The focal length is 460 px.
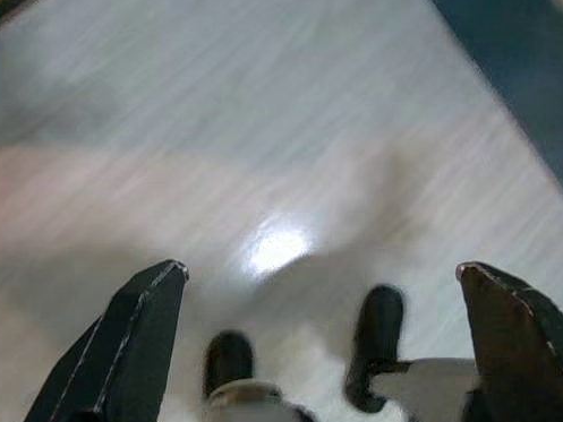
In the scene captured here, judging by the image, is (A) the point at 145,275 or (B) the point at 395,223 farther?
(B) the point at 395,223

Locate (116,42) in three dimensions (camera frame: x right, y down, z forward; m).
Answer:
(-0.228, -0.233, 0.648)

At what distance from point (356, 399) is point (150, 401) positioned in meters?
0.626

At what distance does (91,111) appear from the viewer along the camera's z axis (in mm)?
652

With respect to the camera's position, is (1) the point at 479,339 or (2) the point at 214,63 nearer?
(1) the point at 479,339

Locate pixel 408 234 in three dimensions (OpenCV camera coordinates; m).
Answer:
(0.190, 0.036, 0.679)

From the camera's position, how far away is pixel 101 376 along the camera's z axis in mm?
71

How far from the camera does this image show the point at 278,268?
0.658 metres

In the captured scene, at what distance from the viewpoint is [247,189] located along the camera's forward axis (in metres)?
0.667

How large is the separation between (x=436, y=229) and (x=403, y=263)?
0.242ft

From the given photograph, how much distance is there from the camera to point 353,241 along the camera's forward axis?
66.5cm

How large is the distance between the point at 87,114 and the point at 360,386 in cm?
54.2

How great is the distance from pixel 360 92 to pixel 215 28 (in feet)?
0.745

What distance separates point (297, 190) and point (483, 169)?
29.6 cm

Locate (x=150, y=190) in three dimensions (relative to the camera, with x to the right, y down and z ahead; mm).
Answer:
(-185, -29, 655)

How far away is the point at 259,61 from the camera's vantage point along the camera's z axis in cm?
66.6

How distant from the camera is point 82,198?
0.643 m

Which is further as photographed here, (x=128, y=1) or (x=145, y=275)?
(x=128, y=1)

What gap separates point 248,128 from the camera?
25.94 inches

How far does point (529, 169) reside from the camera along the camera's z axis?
0.714 metres

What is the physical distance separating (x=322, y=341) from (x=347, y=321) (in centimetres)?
4.7
